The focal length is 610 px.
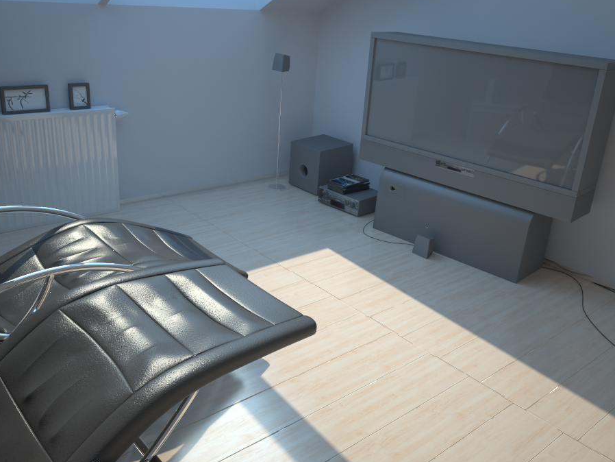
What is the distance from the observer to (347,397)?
277 cm

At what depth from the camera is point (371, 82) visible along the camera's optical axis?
4.49 metres

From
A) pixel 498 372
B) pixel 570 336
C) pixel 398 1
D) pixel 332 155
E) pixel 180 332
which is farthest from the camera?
pixel 332 155

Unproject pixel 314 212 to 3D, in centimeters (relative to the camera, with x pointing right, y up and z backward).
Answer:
(5, 15, -497)

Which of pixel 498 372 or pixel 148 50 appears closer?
pixel 498 372

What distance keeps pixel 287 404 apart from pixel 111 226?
1246mm

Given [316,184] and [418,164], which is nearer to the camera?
[418,164]

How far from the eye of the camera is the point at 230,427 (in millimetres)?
2541

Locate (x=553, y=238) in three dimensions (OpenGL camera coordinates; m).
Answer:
(1.72, -0.06, -4.21)

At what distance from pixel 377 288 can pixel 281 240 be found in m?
0.92

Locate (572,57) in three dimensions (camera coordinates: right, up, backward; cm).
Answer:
(153, 100, -347)

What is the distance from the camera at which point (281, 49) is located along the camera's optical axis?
5373mm

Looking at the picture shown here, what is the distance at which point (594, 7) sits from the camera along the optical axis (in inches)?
145

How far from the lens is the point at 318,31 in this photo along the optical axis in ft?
18.3

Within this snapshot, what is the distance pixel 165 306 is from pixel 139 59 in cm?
303

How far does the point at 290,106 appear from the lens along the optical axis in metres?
5.65

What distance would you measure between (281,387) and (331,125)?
3.39 metres

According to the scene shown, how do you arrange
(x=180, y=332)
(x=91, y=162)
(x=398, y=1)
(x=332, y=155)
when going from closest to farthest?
(x=180, y=332), (x=91, y=162), (x=398, y=1), (x=332, y=155)

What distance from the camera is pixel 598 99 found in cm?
339

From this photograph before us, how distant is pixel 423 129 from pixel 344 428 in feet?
7.83

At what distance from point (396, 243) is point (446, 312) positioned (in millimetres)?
1003

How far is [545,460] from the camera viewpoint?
2.46 m

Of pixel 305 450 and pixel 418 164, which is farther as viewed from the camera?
pixel 418 164
